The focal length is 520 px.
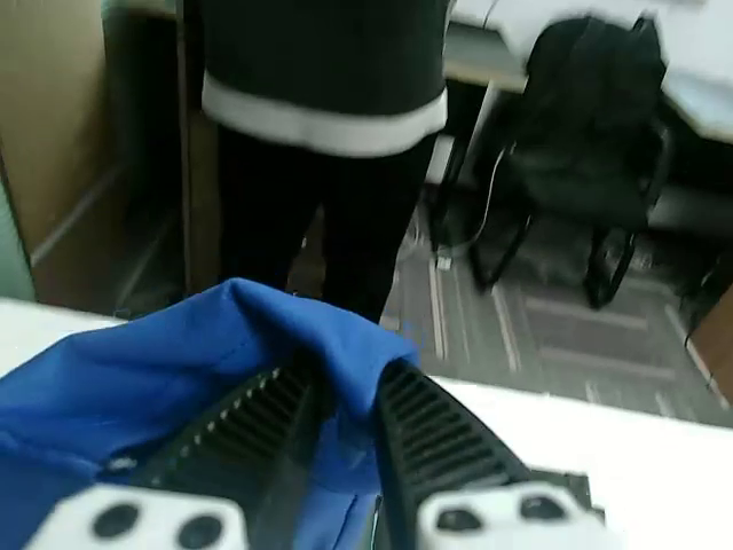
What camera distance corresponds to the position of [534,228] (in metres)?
2.249

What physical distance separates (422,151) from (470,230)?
1345 millimetres

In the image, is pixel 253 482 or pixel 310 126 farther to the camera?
pixel 310 126

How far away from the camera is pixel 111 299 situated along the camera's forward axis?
4.949 ft

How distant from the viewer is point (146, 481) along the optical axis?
0.081 metres

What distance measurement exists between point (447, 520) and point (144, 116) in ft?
6.062

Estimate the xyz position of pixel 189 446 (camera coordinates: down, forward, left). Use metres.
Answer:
(0.031, 0.091, 0.030)

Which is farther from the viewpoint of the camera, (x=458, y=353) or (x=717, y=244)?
(x=717, y=244)

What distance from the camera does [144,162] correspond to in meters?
1.747

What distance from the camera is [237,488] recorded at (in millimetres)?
83

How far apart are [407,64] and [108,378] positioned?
67.7 cm

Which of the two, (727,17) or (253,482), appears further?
(727,17)

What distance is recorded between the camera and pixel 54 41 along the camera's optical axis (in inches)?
45.06

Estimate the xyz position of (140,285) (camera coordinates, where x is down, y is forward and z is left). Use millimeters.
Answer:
(55, 1571, 661)

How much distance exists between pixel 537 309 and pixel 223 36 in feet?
4.780

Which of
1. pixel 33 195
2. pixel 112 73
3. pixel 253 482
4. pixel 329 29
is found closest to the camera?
pixel 253 482

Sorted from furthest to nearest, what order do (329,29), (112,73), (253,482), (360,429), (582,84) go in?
(582,84)
(112,73)
(329,29)
(360,429)
(253,482)

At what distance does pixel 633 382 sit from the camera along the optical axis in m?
1.646

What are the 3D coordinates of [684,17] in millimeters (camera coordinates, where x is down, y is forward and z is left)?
(-915, 1898, -1187)

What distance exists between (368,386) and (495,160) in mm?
2042

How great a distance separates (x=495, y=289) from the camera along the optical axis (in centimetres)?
188.6

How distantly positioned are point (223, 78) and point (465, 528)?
0.800m

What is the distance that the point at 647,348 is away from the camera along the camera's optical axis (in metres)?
1.780
